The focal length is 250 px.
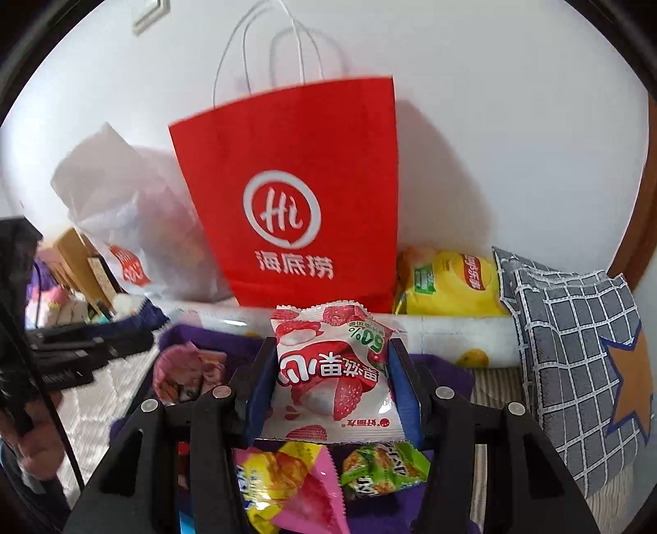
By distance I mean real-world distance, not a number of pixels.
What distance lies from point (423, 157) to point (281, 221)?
0.186 metres

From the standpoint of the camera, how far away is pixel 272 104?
16.3 centimetres

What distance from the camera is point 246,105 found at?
168 mm

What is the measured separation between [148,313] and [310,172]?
0.581ft

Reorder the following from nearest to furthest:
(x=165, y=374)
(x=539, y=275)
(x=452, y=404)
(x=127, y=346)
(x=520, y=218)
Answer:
1. (x=452, y=404)
2. (x=127, y=346)
3. (x=165, y=374)
4. (x=539, y=275)
5. (x=520, y=218)

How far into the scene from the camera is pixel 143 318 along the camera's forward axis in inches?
6.15

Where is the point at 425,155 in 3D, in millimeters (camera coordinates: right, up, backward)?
(111, 150, -266)

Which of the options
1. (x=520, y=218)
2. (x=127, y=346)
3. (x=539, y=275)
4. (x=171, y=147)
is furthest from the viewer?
(x=171, y=147)

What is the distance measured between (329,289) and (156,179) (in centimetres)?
28.4

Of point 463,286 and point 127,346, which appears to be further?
point 463,286

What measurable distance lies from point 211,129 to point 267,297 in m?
0.219

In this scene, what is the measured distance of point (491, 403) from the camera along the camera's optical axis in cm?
21.1

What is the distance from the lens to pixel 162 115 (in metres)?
0.267

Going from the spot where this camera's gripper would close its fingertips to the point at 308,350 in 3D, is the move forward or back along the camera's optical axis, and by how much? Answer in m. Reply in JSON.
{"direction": "back", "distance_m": 0.028}

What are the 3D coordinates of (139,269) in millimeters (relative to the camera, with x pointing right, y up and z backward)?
(-291, 16, -299)

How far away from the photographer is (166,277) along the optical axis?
1.014ft

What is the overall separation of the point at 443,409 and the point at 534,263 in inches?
14.01

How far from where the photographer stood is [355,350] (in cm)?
10.1

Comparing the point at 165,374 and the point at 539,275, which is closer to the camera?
the point at 165,374

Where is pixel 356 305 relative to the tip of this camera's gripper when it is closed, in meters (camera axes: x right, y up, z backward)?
(0.010, 0.023, 0.000)

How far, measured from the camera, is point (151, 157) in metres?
0.278

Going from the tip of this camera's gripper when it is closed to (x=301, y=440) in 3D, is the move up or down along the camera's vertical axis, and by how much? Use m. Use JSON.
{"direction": "down", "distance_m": 0.027}

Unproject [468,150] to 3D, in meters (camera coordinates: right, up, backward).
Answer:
(0.163, 0.156, -0.245)

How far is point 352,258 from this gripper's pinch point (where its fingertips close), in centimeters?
13.6

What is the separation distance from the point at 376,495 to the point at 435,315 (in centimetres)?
20.2

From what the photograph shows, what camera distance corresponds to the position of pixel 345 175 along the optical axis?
0.636 ft
